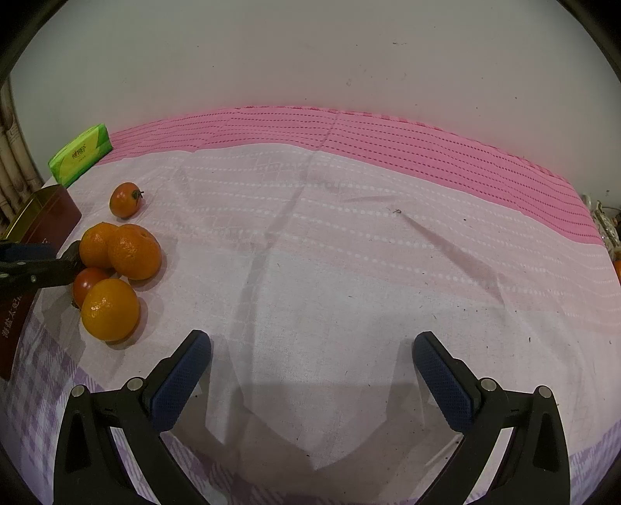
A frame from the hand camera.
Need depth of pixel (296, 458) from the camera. 7.8 centimeters
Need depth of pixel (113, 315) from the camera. 9.2 centimeters
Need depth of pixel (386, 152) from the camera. 22.4 centimeters
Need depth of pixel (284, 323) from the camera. 11.6 centimeters
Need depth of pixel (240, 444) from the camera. 8.1 centimeters
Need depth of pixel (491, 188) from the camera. 20.1 centimeters
